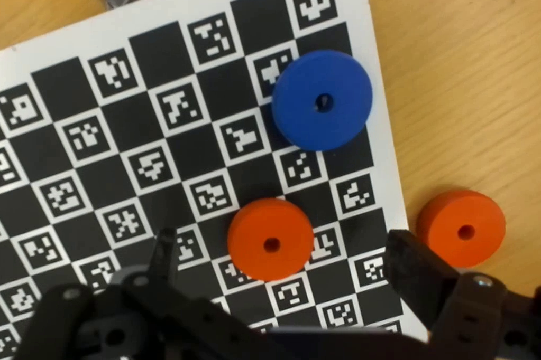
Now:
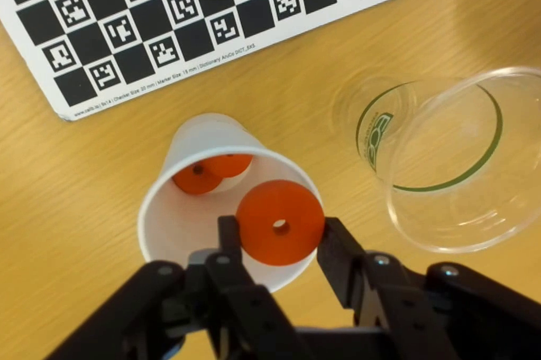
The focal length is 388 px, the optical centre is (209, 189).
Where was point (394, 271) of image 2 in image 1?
on the gripper
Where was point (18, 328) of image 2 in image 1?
out of view
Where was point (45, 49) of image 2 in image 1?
out of view
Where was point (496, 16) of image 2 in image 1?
out of view
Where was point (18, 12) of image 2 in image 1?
out of view
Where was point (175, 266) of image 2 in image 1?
on the gripper
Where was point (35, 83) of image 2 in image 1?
out of view
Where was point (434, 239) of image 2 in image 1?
out of view
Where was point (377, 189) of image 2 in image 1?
out of view
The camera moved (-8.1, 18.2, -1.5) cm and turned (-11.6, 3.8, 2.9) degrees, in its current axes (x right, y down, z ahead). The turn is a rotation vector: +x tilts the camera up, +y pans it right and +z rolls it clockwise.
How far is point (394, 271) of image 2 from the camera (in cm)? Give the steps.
Same point in image 1: it moves with the camera, so can't triangulate
Estimated depth ≈ 12.0 cm
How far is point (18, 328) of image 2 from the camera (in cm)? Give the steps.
Same point in image 1: out of view, so can't triangulate
Estimated depth ≈ 34.0 cm
